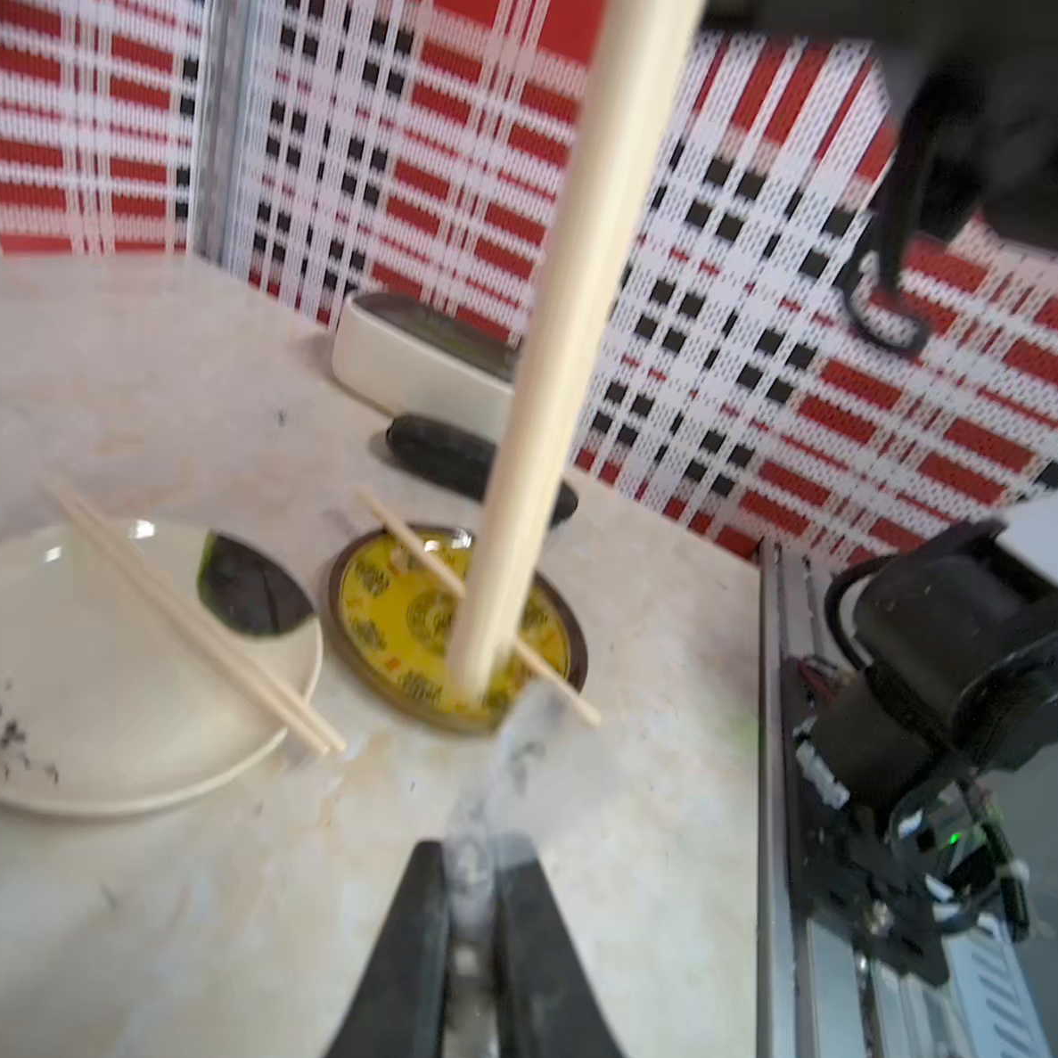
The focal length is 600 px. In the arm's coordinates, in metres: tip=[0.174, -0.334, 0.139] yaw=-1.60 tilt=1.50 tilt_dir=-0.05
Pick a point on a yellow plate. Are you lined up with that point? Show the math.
Yellow plate: at (390, 590)
Spot straight below the gripper: below the image
Offset right in the image ~ -0.006 m
Offset up in the image ~ 0.224 m
Image right, in the arm's axes = (cos(yaw), sin(yaw)) = (cos(-1.60), sin(-1.60)) = (-0.029, -1.000)
Image up, in the arm's axes = (-sin(yaw), cos(yaw)) = (1.000, -0.029)
Move = offset right * image right + offset up * image up = -0.006 * (-0.029, -1.000) + 0.224 * (1.000, -0.029) = (0.224, 0.000) m
New position = tip + move = (0.174, -0.334) + (0.224, 0.000) = (0.398, -0.334) m
Distance to move = sqrt(0.224**2 + 0.000**2) = 0.224 m
Lined up (within 0.02 m)? 0.224 >= 0.02, so no
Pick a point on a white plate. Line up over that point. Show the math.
White plate: at (17, 646)
Spot straight below the gripper: below the image
Offset right in the image ~ -0.150 m
Offset up in the image ~ 0.128 m
Image right, in the arm's axes = (cos(yaw), sin(yaw)) = (cos(-1.60), sin(-1.60)) = (-0.029, -1.000)
Image up, in the arm's axes = (-sin(yaw), cos(yaw)) = (1.000, -0.029)
Move = offset right * image right + offset up * image up = -0.150 * (-0.029, -1.000) + 0.128 * (1.000, -0.029) = (0.132, 0.146) m
New position = tip + move = (0.174, -0.334) + (0.132, 0.146) = (0.306, -0.188) m
Distance to move = sqrt(0.132**2 + 0.146**2) = 0.197 m
Lined up before the move (within 0.02 m)? 0.197 >= 0.02, so no
